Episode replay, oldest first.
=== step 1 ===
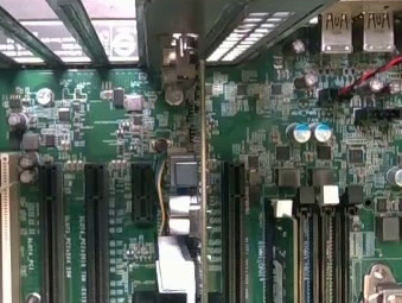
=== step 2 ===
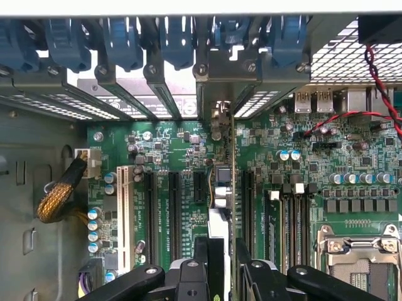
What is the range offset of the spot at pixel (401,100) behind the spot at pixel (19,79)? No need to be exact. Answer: 4 in
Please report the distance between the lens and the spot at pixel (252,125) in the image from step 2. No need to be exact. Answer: 8 in
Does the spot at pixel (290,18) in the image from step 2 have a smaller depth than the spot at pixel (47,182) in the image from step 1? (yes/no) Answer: yes
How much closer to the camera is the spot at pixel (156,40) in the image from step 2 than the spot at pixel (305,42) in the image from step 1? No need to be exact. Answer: 5 in
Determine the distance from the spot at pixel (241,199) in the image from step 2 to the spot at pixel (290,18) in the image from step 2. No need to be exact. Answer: 6 in
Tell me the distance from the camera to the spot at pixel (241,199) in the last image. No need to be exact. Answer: 8 in
